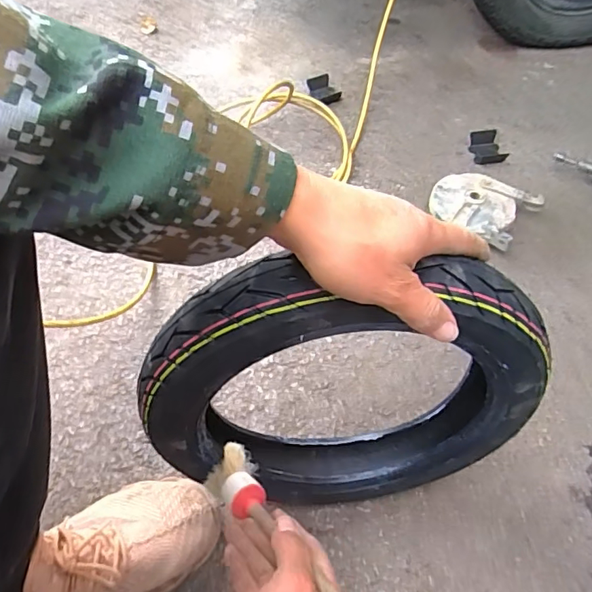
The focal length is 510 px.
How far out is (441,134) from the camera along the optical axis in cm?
93.7

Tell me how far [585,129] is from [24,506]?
99.0 centimetres

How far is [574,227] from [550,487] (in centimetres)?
41.0

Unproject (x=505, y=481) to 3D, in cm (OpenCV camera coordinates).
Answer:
(24.3, 21.5, 59.0)

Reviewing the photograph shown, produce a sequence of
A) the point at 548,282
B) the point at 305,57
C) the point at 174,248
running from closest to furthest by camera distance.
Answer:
the point at 174,248
the point at 548,282
the point at 305,57

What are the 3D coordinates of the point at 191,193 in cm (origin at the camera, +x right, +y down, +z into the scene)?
(-4.9, -4.8, 23.9)

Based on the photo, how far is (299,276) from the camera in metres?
0.33

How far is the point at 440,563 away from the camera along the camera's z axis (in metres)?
0.54

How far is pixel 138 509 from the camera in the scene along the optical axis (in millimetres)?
541

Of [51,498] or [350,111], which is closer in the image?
[51,498]

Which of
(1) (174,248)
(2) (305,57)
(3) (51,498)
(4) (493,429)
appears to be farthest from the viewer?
(2) (305,57)

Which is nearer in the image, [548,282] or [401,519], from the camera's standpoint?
[401,519]

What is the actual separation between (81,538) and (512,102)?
3.213ft

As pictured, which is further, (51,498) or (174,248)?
(51,498)

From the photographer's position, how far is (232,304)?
340mm

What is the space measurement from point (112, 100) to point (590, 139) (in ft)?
2.99

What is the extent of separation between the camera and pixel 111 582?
0.48 metres

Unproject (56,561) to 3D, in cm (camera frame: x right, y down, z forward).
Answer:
(-21.7, 24.1, 46.2)

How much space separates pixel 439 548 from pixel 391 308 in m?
0.37

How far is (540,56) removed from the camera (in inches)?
41.41

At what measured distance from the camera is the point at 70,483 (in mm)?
612

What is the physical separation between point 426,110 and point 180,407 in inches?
31.55

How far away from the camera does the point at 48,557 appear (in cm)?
45.8
